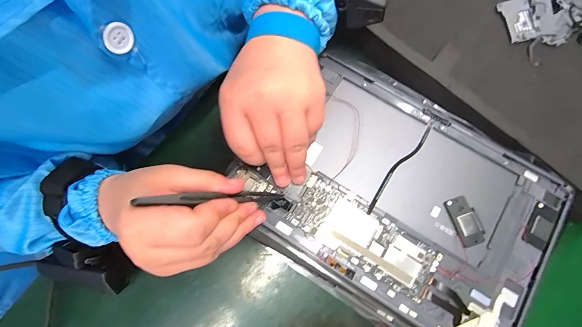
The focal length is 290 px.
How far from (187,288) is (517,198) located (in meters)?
0.309

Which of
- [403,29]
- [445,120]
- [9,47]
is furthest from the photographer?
[403,29]

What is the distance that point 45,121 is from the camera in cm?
20.7

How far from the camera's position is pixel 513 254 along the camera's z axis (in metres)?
0.236

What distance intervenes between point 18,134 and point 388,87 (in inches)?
11.60

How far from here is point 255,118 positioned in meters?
0.202

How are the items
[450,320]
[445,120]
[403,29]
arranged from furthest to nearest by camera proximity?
1. [403,29]
2. [445,120]
3. [450,320]

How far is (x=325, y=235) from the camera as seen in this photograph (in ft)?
0.787

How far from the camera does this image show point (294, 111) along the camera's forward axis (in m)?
0.200

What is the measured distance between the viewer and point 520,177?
0.832ft

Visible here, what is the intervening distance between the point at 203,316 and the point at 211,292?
22 mm

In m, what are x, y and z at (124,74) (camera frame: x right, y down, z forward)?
(-0.125, -0.067, 0.217)

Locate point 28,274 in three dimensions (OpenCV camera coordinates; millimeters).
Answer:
(-437, 185, 483)

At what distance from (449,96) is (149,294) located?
0.346m

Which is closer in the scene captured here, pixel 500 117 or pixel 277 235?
pixel 277 235

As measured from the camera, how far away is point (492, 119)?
0.907ft

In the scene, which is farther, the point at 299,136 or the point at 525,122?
the point at 525,122

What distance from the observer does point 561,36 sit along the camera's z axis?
320 mm

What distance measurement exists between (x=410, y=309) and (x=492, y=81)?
24.7 cm

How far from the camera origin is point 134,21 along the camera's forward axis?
0.190 m

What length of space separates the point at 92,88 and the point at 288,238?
18.6cm

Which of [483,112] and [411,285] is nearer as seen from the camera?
[411,285]

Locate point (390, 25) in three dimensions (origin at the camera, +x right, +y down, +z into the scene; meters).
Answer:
(0.103, -0.143, 0.301)
